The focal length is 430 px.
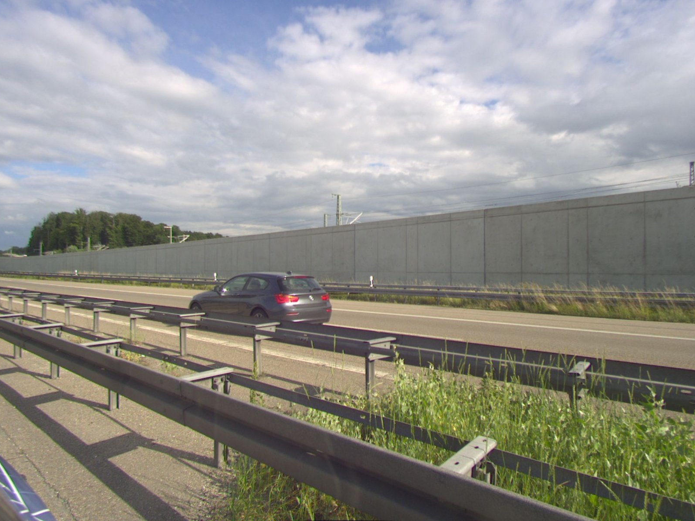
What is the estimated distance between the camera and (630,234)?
810 inches

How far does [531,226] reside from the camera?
2361 cm

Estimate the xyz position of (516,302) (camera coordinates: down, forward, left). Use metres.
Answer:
(1.73, 18.42, -7.18)

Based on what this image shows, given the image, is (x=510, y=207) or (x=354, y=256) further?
(x=354, y=256)

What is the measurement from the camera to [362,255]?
103ft

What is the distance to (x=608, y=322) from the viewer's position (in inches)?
544

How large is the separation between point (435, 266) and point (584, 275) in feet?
27.8

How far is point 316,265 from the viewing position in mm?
34639

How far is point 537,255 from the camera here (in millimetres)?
23337

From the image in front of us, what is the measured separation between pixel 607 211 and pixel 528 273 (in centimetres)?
484

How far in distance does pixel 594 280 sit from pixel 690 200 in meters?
5.19

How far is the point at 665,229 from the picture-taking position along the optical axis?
19680 mm

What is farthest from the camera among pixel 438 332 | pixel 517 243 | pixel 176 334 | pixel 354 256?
pixel 354 256

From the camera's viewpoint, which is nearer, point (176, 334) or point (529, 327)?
point (176, 334)

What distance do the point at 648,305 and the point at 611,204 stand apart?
7.72m

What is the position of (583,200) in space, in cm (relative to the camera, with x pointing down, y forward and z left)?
(-297, 2195, -1196)

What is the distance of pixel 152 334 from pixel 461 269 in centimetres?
1992

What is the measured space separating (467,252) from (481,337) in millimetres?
16411

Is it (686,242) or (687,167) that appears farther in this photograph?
(687,167)

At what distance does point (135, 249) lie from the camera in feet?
178

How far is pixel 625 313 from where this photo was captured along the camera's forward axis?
1550 centimetres

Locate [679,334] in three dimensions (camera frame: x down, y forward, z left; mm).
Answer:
(1779, 10672, -8185)

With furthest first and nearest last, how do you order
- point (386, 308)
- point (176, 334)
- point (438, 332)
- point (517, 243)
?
point (517, 243) > point (438, 332) > point (176, 334) > point (386, 308)
